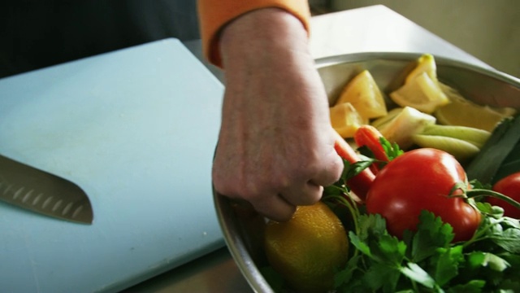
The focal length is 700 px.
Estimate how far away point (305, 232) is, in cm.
50.4
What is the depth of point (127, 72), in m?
0.826
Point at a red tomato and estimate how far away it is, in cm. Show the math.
Pixel: (422, 193)
Edges: (373, 182), (479, 212)
Span in pixels = sqrt((479 - 373)**2 + (212 - 182)**2) = 110 px
Real span ~ 7.8 cm
Distance = focal length * real span / span in pixels = 700 * 7.8 / 110 = 49.6 cm
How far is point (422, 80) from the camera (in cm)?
66.0
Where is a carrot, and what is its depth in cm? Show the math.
Pixel: (360, 178)
Edges: (338, 134), (366, 197)
Span in pixels = sqrt((366 - 338)**2 + (197 - 134)**2) = 69 px
Real span ~ 5.5 cm
Distance = focal length * real span / span in pixels = 700 * 5.5 / 69 = 55.8 cm
